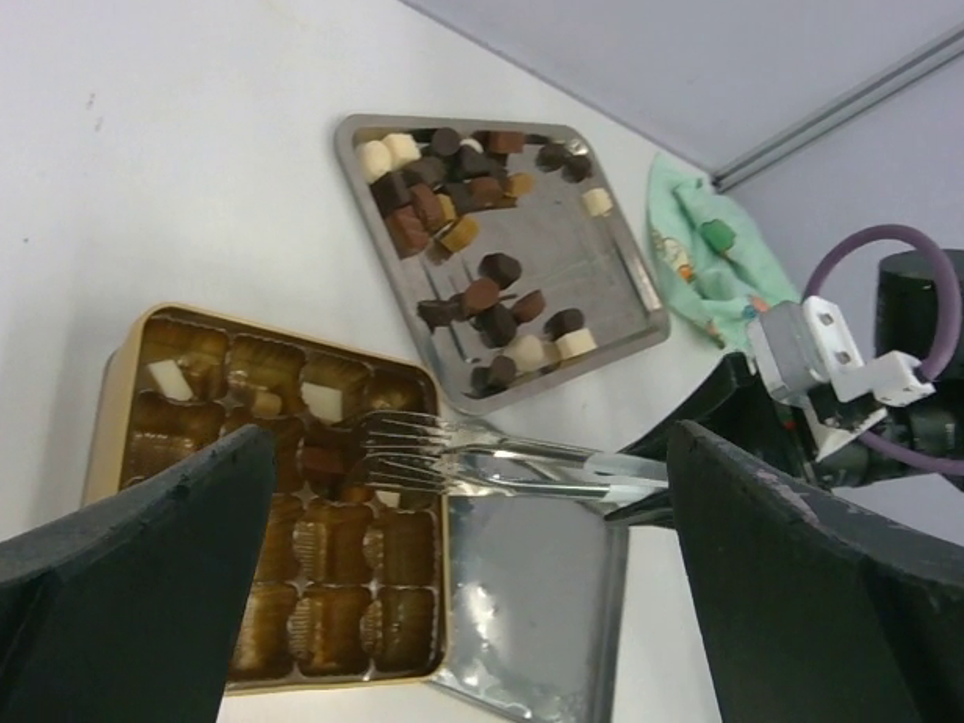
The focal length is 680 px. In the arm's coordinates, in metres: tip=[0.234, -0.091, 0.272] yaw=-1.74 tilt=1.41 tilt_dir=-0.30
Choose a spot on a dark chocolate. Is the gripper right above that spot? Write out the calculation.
Dark chocolate: at (528, 307)
Going straight down, the gripper lands at: (138, 585)
Gap right in the picture ≈ 0.256 m
Gap up in the picture ≈ 0.247 m
Picture right, in the arm's axes = (cos(yaw), sin(yaw)) = (cos(-1.74), sin(-1.74)) = (-0.168, -0.986)
Picture up, in the arm's axes = (-sin(yaw), cos(yaw)) = (0.986, -0.168)
Move = gap right × picture right + gap up × picture up = 0.256 × (-0.168, -0.986) + 0.247 × (0.986, -0.168) = (0.201, -0.294) m
Target = tip + move = (0.234, -0.091) + (0.201, -0.294) = (0.435, -0.385) m
Distance to move = √(0.201² + (-0.294)²) = 0.356 m
Lined up (within 0.02 m)? 0.356 ≥ 0.02, so no
